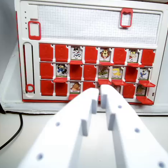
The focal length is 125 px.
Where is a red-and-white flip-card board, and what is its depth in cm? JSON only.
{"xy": [91, 19], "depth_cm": 25.5}
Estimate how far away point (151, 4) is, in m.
0.252
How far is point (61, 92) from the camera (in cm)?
28.9
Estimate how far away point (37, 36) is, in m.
0.256
